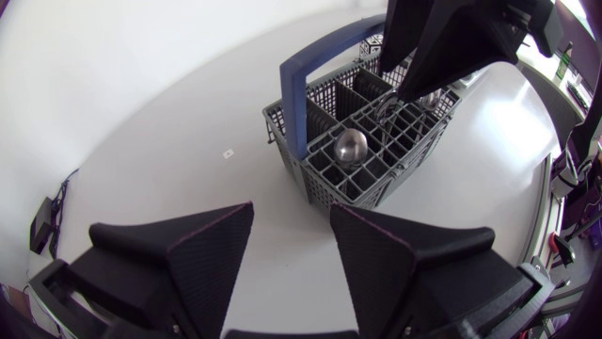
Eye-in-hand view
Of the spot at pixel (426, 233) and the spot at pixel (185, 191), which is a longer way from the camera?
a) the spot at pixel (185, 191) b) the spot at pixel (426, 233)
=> a
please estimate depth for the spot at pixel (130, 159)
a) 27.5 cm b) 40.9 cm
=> b
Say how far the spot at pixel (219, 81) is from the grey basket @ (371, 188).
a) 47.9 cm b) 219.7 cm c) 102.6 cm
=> a
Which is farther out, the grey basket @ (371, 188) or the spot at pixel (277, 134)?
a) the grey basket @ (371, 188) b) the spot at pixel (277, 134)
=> b
